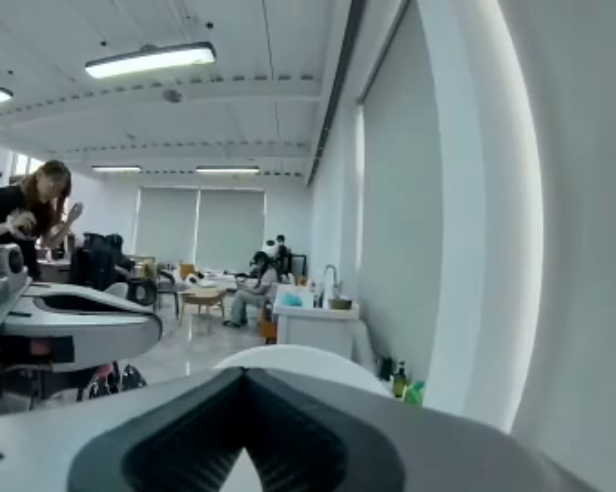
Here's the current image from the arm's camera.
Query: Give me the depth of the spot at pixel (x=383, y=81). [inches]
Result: 69.8 inches
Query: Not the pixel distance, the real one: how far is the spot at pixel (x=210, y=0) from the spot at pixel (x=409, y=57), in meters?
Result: 1.392 meters
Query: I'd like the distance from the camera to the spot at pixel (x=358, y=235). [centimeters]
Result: 238.1 centimeters
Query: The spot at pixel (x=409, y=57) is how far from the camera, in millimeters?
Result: 1339 millimeters
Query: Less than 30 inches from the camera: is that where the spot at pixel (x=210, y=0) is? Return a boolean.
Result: false
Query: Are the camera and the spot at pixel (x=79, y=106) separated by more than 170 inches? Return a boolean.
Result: false
